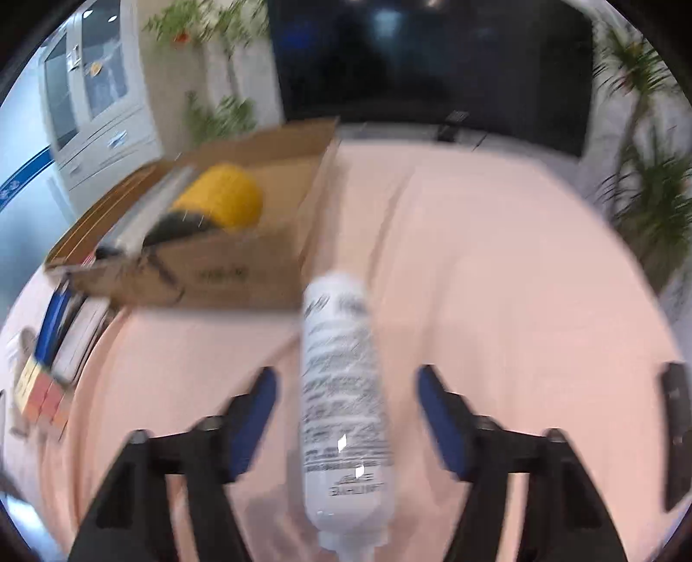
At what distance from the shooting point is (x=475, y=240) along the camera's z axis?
10.65 inches

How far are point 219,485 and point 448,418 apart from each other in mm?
78

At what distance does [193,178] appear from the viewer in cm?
25.6

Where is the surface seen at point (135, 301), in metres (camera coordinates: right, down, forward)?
(-0.221, 0.004, 0.215)

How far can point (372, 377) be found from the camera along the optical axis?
127mm

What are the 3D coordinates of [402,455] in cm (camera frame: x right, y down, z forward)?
(3.5, 9.8, 14.1)

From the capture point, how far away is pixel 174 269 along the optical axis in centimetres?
18.0

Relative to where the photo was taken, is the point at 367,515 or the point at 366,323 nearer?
the point at 367,515

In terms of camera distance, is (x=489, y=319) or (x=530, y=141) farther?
(x=530, y=141)

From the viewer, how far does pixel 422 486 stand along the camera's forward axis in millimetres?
127

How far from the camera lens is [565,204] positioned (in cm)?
34.5

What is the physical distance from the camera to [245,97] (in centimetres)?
83.3

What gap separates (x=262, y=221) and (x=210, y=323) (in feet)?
0.502

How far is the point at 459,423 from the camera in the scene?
7.9cm

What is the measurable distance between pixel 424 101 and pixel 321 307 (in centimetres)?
79.3

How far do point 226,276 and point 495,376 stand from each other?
0.215m
